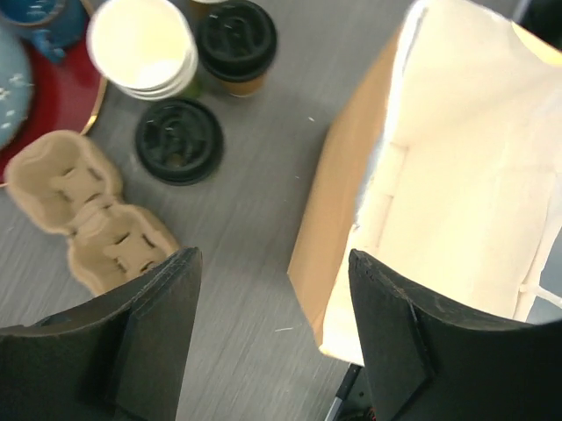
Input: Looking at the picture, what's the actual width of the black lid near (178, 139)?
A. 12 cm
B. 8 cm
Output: B
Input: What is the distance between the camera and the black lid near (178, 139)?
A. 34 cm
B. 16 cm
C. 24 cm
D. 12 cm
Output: A
